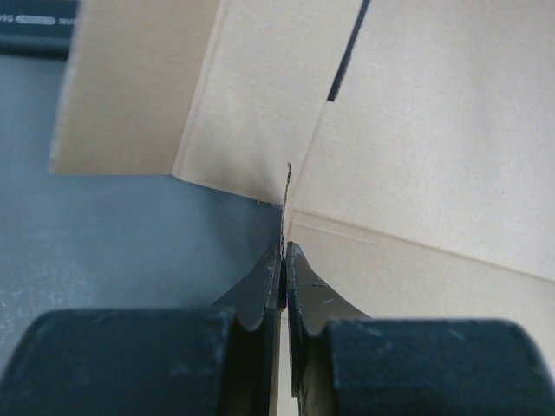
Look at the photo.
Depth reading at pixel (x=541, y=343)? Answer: 0.239 m or so.
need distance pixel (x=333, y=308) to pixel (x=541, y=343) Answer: Just about 0.247 m.
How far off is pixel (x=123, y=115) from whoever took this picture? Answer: About 0.135 m.
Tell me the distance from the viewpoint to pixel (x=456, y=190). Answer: Pixel (x=456, y=190) sits about 0.219 m away.
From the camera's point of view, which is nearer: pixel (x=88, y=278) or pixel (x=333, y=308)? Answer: Pretty sure it's pixel (x=333, y=308).
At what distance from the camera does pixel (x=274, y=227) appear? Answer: Somewhere near 0.184 m.
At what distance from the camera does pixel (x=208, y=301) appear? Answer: The camera is 0.171 m from pixel (x=208, y=301).
